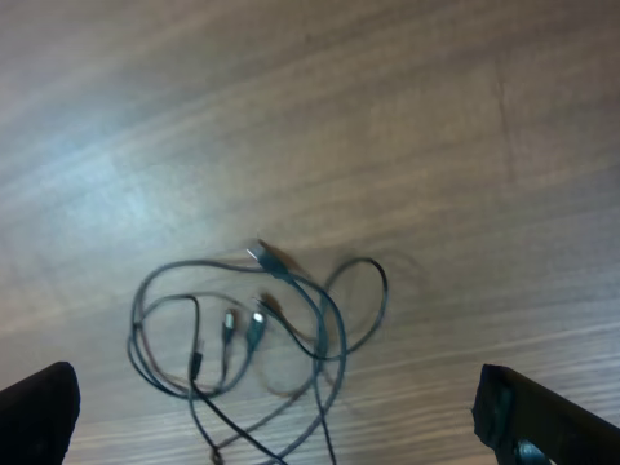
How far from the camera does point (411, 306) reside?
1.179ft

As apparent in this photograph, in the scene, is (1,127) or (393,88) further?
(1,127)

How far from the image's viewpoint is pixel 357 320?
369 millimetres

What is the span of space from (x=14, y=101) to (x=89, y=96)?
82 mm

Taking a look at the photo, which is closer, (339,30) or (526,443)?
(526,443)

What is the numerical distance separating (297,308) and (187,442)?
196mm

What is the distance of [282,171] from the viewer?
0.35m

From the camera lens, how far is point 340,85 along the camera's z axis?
331 millimetres

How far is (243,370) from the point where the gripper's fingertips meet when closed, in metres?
0.32

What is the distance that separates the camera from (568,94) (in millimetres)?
309

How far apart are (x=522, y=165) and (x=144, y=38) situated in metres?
0.32

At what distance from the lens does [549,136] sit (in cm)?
31.7

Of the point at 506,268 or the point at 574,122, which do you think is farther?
the point at 506,268

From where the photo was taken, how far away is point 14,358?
439 mm

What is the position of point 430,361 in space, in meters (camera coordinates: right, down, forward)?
(0.103, 0.111, 0.367)

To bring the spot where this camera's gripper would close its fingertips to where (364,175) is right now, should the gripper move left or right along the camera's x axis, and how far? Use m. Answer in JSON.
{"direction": "right", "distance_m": 0.050}

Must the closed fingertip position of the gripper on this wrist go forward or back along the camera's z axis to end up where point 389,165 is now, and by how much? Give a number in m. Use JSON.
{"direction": "forward", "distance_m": 0.244}

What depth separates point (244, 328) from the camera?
1.270ft

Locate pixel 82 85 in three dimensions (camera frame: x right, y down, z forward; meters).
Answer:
(-0.206, -0.133, 0.364)

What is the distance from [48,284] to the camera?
412 millimetres

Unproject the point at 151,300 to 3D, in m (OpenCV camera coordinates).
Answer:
(-0.154, 0.066, 0.397)

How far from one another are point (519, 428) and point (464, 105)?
0.926 feet

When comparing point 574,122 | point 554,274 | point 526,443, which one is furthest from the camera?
point 554,274

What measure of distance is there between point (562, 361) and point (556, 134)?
0.18m

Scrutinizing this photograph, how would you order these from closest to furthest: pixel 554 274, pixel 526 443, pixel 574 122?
pixel 526 443
pixel 574 122
pixel 554 274

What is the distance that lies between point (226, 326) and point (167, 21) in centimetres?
27.1

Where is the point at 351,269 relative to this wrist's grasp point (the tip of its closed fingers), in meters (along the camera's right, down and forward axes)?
(0.041, -0.003, 0.266)
